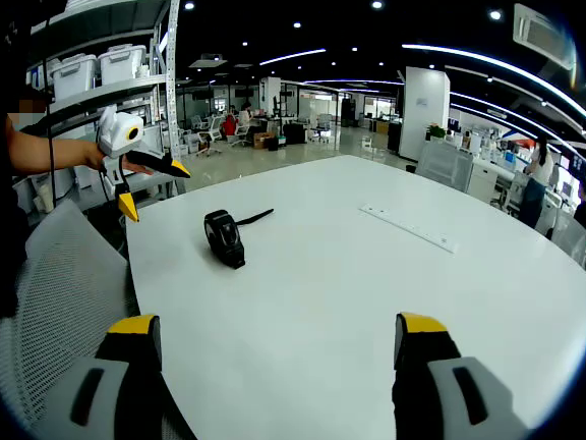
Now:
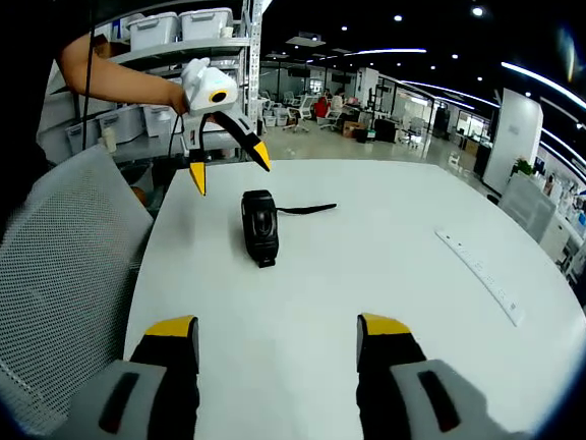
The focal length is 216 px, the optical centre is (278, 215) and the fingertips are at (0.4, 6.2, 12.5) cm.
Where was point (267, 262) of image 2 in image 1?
[240, 263]
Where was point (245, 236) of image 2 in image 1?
[213, 251]
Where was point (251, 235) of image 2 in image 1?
[222, 246]
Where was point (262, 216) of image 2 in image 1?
[228, 228]
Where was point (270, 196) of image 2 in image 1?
[227, 213]
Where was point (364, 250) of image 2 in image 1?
[307, 236]
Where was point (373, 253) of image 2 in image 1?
[315, 236]
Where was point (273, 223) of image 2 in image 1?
[236, 232]
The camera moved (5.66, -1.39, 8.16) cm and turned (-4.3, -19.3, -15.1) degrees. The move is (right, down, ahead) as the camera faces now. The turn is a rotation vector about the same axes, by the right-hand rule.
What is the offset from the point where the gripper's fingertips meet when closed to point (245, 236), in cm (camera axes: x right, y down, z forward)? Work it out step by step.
In image 1: (213, 251)
Lens distortion: too large to triangulate
Depth: about 30.5 cm
Right of the camera = (x - centre x) * depth / focal length = (245 - 278) * 30.5 / 216 = -4.7 cm
Down from the camera = (y - centre y) * depth / focal length = (236 - 215) * 30.5 / 216 = 3.0 cm
Offset = (right, down, depth) - fingertips = (-4.7, 3.0, 30.5) - (0.4, 6.2, 12.5) = (-5.1, -3.2, 18.0) cm
Between the fingers? no
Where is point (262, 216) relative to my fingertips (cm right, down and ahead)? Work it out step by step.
In image 1: (228, 228)
Lens distortion: too large to triangulate
Depth: about 28.7 cm
Right of the camera = (x - centre x) * depth / focal length = (262 - 278) * 28.7 / 216 = -2.1 cm
Down from the camera = (y - centre y) * depth / focal length = (216 - 215) * 28.7 / 216 = 0.1 cm
Offset = (right, down, depth) - fingertips = (-2.1, 0.1, 28.7) - (0.4, 6.2, 12.5) = (-2.5, -6.1, 16.2) cm
Between the fingers? no
